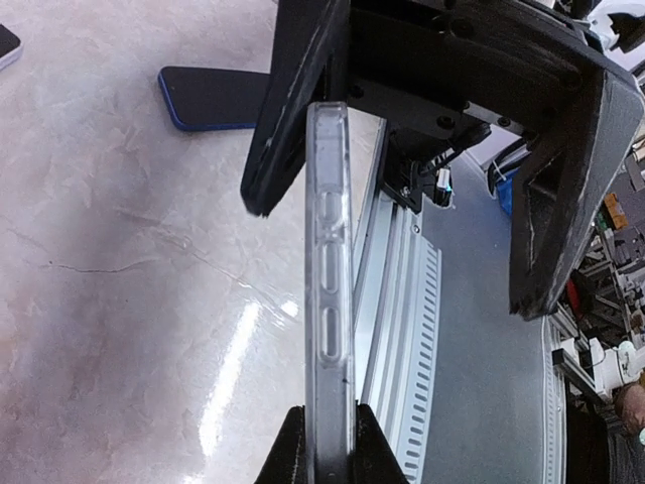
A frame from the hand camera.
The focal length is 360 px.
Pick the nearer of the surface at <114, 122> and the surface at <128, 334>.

the surface at <128, 334>

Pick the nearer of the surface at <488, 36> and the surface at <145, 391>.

the surface at <488, 36>

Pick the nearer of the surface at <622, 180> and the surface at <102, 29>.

the surface at <102, 29>

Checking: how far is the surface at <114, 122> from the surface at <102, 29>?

0.121 metres

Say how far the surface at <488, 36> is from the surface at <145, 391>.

0.230 metres

